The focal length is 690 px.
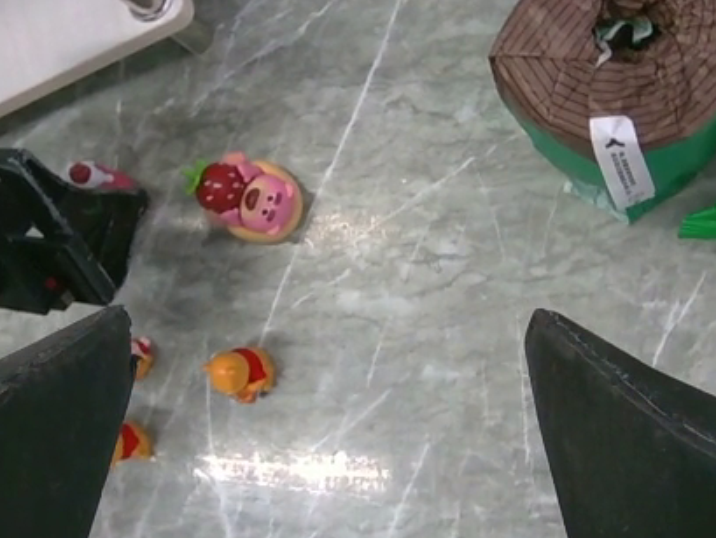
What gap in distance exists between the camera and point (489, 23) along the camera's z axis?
1.429 ft

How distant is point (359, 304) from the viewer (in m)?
0.446

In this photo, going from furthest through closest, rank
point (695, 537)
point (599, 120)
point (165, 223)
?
point (165, 223)
point (599, 120)
point (695, 537)

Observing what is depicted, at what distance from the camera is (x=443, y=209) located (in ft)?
1.431

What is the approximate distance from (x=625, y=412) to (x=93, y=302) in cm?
34.3

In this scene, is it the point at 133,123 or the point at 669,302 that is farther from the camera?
the point at 133,123

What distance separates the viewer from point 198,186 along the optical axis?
1.378 feet

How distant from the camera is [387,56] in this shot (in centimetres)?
45.0

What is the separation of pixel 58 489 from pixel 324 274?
13.44 inches

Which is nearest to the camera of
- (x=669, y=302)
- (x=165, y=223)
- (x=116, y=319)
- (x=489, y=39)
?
(x=116, y=319)

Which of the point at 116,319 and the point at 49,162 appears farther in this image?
the point at 49,162

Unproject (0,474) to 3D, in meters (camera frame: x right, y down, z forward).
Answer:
(-0.049, 0.028, 0.095)

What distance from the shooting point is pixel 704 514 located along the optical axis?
0.075 metres

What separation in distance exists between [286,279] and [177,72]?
0.171m

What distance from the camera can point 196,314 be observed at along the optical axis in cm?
47.3

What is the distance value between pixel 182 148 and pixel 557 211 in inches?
10.16

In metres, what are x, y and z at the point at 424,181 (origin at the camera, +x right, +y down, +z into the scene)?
(0.042, -0.056, 0.440)

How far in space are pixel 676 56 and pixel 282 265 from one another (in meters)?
0.266

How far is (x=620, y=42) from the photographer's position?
330mm

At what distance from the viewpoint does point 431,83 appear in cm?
44.2

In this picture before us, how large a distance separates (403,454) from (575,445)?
327 mm

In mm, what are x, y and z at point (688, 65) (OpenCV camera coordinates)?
(145, -89, 298)

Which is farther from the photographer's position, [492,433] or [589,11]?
[492,433]
